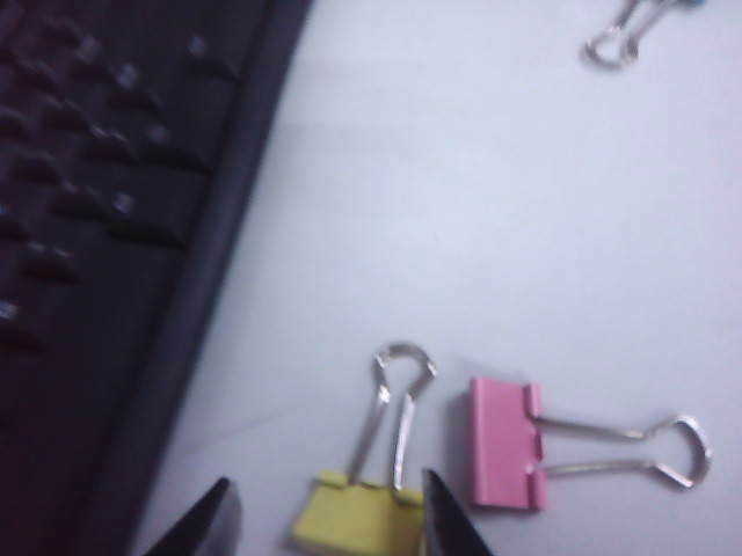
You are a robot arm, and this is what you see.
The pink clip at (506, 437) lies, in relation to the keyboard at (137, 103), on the right side of it in the image.
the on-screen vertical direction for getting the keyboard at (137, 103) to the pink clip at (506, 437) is down
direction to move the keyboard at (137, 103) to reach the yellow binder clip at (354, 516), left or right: right
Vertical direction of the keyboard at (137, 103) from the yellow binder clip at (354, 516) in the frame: up
